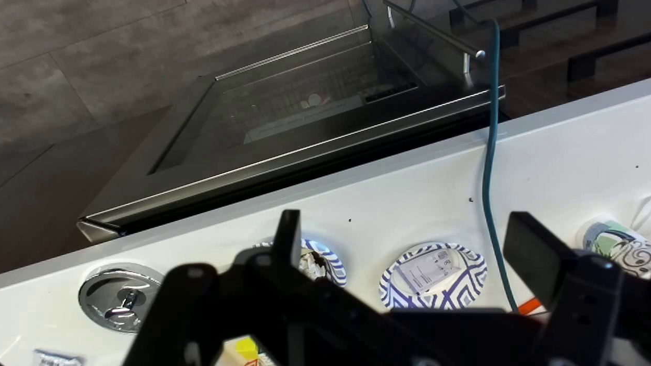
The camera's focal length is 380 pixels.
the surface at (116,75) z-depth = 1.224 m
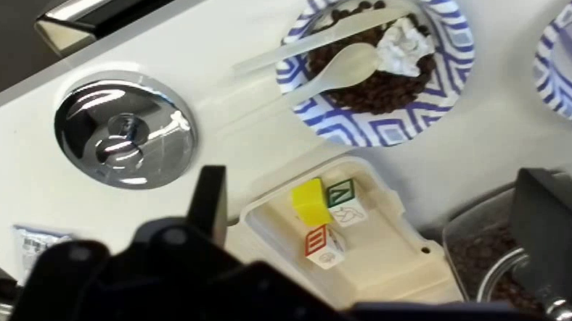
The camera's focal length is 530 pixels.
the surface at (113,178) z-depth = 0.509 m
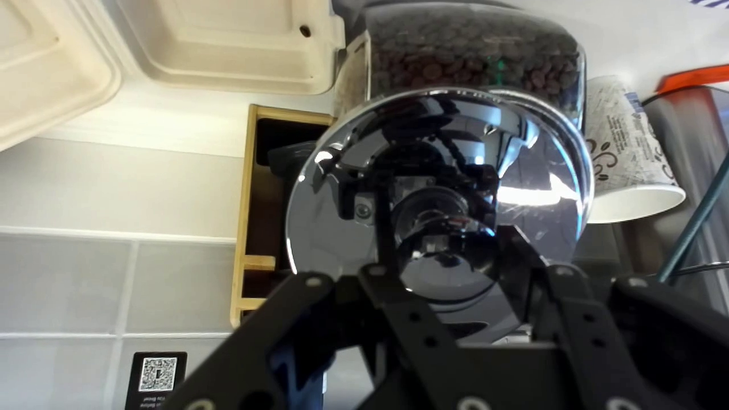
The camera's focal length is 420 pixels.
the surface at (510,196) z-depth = 0.205 m
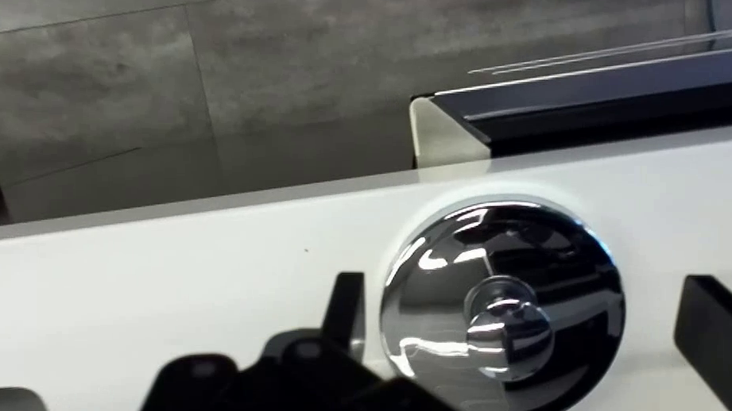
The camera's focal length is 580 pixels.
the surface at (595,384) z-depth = 0.303 m
